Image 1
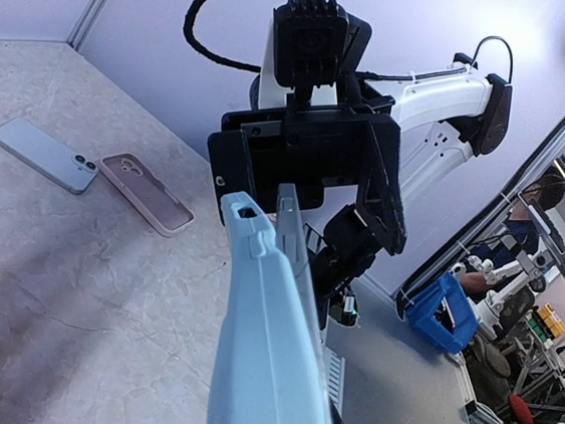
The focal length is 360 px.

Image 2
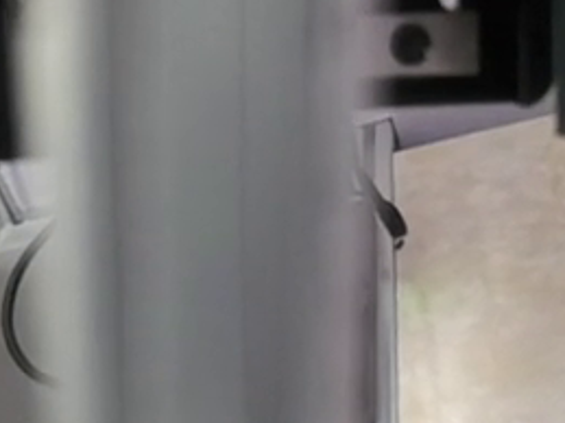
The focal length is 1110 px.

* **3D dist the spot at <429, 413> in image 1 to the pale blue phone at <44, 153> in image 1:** 28.2 in.
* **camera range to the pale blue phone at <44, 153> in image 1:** 14.5 in.
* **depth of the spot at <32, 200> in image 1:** 12.5 in.
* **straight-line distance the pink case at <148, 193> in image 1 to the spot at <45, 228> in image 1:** 7.0 in.
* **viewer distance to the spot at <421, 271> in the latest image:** 23.1 in.
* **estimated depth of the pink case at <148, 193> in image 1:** 18.5 in.
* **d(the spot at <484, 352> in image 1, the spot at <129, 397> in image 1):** 115.4 in.
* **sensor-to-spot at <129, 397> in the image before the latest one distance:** 9.6 in.
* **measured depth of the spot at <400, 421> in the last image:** 19.2 in.
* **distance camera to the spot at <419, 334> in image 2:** 21.2 in.
